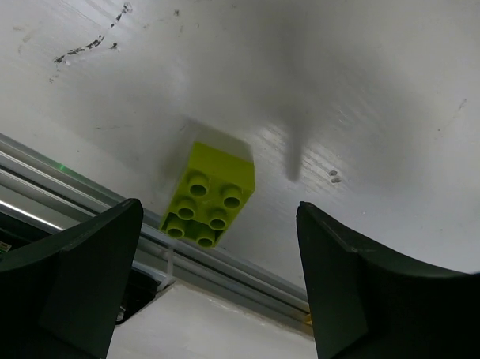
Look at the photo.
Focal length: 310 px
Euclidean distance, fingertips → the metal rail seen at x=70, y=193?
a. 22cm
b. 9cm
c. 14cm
b
